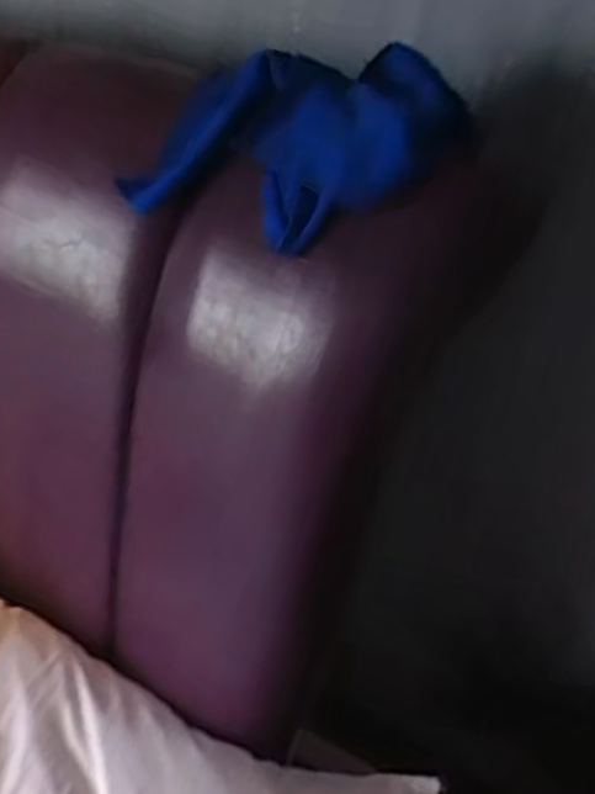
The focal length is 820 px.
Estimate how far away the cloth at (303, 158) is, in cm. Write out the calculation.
Edge pixels: (140, 213), (411, 48)
True span ≈ 21.5 cm
Apparent span = sqrt((411 - 140)^2 + (213 - 48)^2) = 317 px
Distance = focal length * true span / apparent span = 820 * 21.5 / 317 = 55.6 cm
